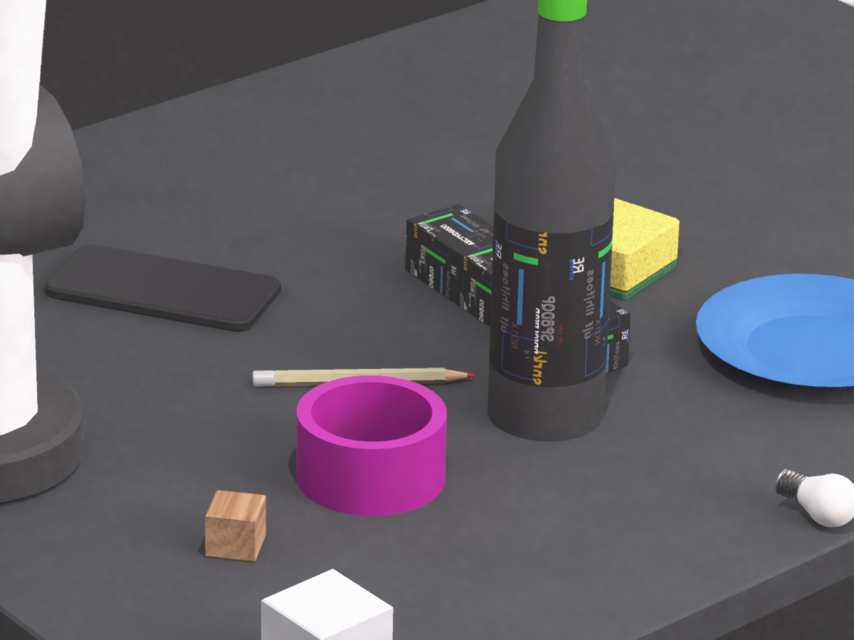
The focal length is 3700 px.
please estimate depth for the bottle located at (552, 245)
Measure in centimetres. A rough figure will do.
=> Approximately 231 centimeters.
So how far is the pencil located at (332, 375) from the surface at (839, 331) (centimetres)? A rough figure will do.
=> Best guess: 35 centimeters.
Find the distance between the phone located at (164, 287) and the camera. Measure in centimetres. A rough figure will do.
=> It's about 254 centimeters away.
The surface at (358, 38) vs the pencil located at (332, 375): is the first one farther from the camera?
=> yes
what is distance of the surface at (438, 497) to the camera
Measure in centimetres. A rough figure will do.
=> Close to 232 centimeters.
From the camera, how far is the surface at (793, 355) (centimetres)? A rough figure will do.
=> It's roughly 248 centimeters from the lens.
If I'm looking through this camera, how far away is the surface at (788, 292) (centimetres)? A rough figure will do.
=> Somewhere near 254 centimeters.
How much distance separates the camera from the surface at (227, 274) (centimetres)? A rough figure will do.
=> About 256 centimeters.
